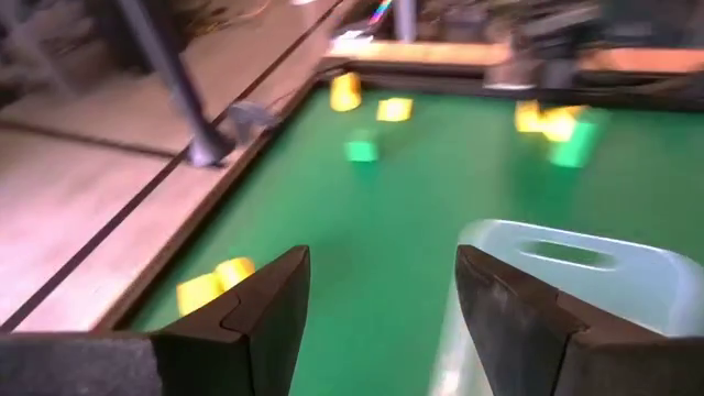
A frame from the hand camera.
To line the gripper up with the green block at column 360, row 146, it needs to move 0.004 m left.
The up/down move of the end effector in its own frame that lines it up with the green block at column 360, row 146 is 0.034 m down.
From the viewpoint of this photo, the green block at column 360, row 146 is 0.447 m away.
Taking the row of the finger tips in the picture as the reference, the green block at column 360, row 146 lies above it.
